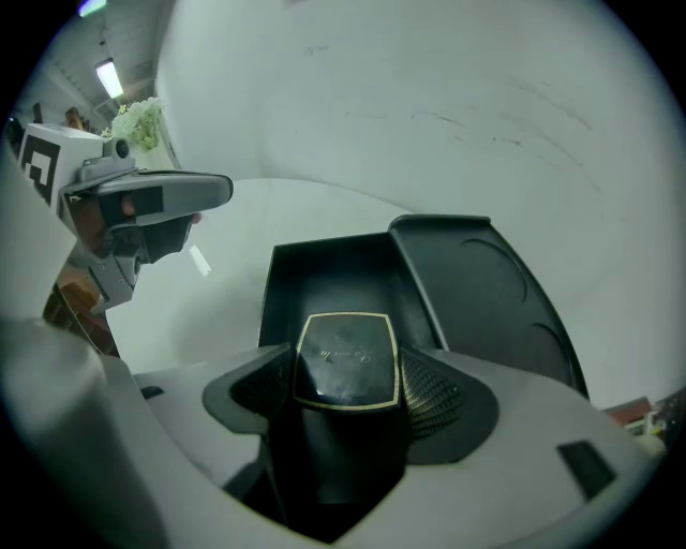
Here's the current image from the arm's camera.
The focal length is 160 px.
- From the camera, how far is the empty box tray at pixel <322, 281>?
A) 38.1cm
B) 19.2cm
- B) 19.2cm
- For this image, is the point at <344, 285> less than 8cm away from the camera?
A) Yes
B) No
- B) No
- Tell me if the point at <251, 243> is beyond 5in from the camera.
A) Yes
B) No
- A) Yes
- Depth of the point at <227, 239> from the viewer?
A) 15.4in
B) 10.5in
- B) 10.5in
